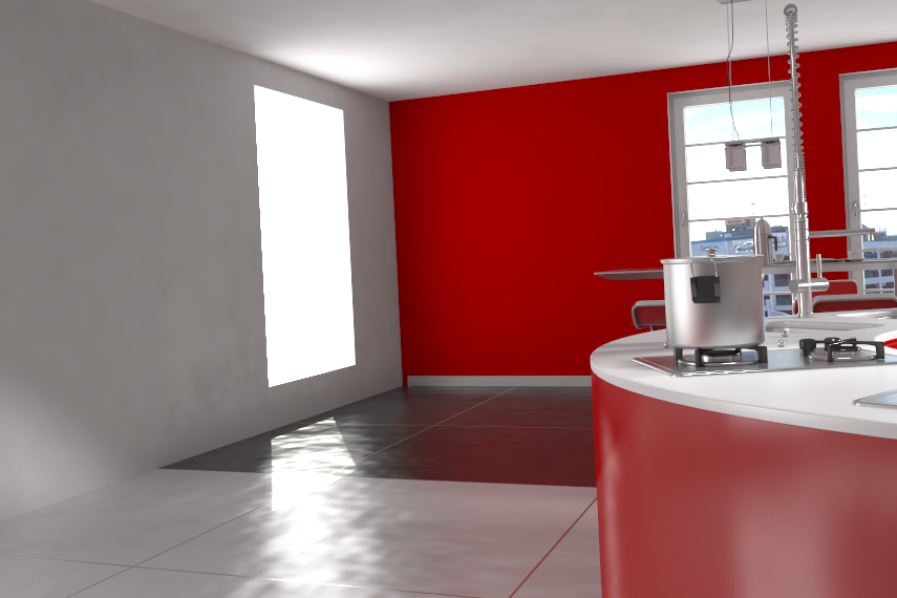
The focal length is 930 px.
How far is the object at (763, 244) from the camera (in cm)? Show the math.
Edges: (763, 218), (765, 265)
Real span ≈ 27.8 cm
Span in the image = sqrt((765 - 763)^2 + (265 - 218)^2) = 47 px
Distance = focal length * real span / span in the image = 930 * 27.8 / 47 = 550.1 cm
